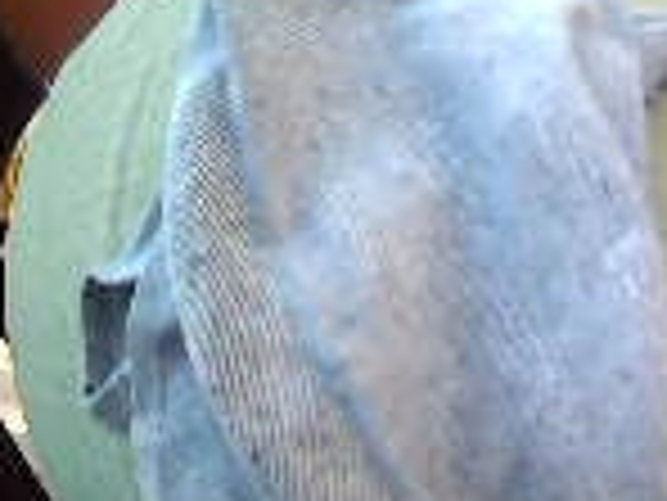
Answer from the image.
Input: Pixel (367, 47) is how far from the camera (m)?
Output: 0.123
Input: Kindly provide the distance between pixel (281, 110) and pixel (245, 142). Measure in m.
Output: 0.016
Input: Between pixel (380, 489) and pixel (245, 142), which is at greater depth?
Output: pixel (245, 142)
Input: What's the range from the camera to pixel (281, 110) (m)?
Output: 0.116
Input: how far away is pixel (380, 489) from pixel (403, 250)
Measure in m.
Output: 0.068
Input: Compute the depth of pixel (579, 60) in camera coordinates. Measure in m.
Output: 0.097
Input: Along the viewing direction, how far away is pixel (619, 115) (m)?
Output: 0.095
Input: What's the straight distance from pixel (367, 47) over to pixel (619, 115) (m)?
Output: 0.097
